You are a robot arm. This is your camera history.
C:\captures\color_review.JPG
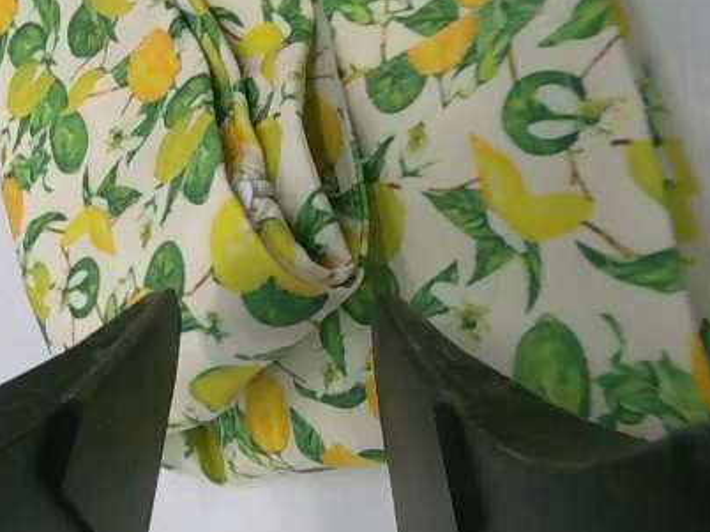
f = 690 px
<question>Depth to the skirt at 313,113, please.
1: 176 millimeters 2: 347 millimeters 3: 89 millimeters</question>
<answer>1: 176 millimeters</answer>
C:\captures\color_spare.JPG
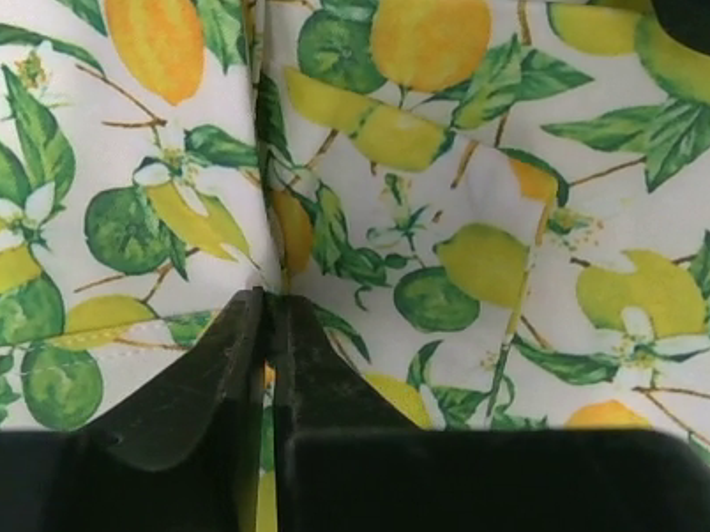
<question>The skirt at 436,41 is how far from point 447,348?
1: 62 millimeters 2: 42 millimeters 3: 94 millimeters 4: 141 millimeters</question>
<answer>1: 62 millimeters</answer>
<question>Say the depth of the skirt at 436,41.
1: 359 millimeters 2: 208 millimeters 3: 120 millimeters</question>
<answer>3: 120 millimeters</answer>
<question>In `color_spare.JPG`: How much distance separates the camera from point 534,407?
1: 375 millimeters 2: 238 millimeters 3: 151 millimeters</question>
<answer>3: 151 millimeters</answer>
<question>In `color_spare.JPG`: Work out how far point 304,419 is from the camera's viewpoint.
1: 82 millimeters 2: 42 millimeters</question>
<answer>1: 82 millimeters</answer>
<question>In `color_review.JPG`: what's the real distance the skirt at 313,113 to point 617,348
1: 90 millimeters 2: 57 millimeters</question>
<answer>1: 90 millimeters</answer>
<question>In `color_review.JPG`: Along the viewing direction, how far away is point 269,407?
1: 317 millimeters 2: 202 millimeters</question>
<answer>2: 202 millimeters</answer>
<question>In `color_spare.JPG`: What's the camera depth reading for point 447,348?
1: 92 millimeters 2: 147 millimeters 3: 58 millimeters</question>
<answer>2: 147 millimeters</answer>
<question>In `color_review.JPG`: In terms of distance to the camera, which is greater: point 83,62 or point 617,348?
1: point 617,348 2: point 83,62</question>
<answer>2: point 83,62</answer>
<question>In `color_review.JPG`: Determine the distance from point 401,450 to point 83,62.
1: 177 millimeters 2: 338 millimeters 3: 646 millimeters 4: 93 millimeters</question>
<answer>1: 177 millimeters</answer>
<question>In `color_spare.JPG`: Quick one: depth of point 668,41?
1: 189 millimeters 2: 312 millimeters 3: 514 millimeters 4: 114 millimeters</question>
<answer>4: 114 millimeters</answer>
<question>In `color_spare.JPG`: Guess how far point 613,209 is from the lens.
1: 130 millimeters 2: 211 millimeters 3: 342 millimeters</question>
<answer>1: 130 millimeters</answer>
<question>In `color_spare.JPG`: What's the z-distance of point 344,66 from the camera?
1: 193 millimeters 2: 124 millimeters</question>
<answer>2: 124 millimeters</answer>
